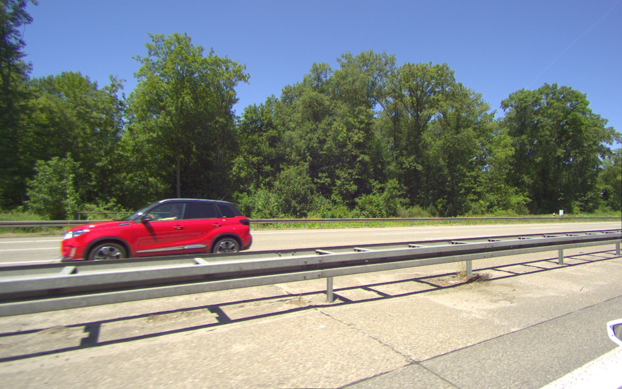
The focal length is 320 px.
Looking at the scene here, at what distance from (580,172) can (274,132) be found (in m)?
78.4

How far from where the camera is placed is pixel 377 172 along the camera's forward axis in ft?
207

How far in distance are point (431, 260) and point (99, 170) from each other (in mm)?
41064

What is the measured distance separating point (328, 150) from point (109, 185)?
2898cm

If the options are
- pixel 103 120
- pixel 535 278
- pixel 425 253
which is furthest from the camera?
pixel 103 120

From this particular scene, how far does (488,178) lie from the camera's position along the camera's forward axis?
65.0m

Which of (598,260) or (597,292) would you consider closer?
(597,292)

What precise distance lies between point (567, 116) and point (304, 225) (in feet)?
256

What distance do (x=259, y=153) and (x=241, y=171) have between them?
4.37m

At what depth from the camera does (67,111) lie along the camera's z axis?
115 ft

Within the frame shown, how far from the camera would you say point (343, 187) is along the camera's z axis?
4689cm

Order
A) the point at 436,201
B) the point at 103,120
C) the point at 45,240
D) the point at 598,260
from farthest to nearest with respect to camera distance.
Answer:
1. the point at 436,201
2. the point at 103,120
3. the point at 45,240
4. the point at 598,260

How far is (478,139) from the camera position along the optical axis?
64200 millimetres

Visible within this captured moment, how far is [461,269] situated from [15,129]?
41212 mm

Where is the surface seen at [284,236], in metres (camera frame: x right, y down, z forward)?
(-0.78, 1.05, 8.74)

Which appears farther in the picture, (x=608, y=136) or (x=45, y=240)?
(x=608, y=136)

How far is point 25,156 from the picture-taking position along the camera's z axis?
104 ft

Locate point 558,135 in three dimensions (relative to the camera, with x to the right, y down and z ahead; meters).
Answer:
(53.39, -12.96, 69.65)

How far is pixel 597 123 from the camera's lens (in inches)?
2702

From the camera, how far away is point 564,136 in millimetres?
69530

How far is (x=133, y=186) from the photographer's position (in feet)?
137

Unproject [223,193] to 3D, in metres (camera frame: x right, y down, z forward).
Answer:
(-12.81, -0.51, 45.18)

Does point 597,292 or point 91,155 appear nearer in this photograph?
point 597,292
